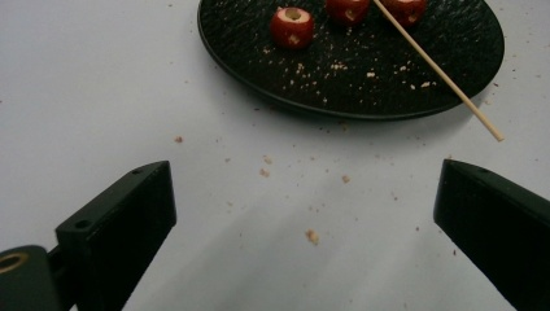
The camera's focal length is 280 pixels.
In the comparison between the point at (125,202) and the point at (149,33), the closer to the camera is the point at (125,202).
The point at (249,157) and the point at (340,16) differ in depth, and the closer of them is the point at (249,157).
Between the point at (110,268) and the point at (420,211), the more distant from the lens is the point at (420,211).
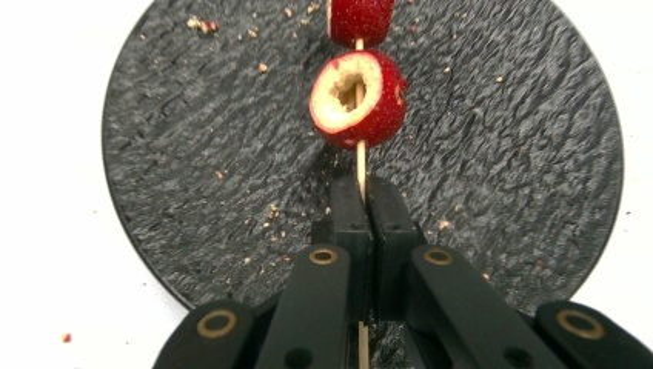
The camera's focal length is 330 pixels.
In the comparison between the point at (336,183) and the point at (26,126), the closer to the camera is the point at (336,183).
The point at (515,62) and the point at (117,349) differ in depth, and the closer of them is the point at (117,349).
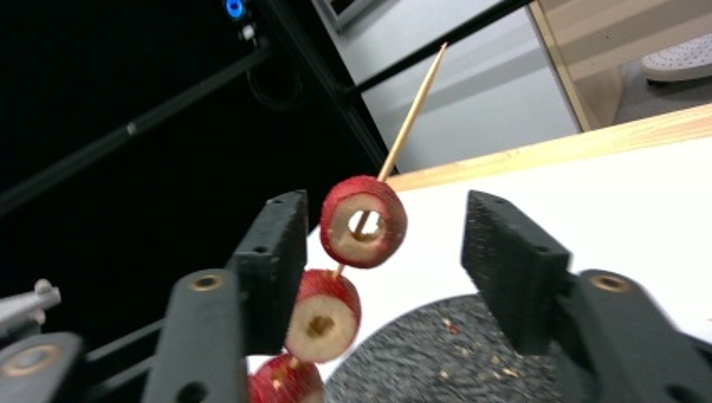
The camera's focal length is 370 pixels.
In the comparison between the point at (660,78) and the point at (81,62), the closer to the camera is the point at (81,62).
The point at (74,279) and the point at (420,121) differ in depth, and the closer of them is the point at (74,279).
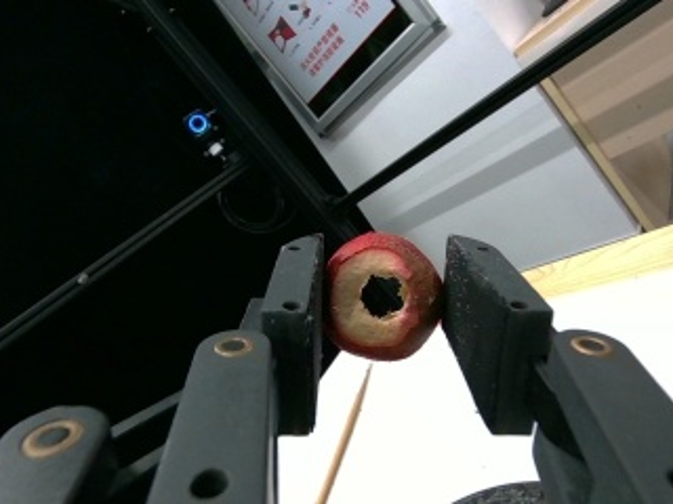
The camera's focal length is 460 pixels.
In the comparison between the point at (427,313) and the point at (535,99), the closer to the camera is the point at (427,313).
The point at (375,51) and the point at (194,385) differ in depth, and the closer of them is the point at (194,385).
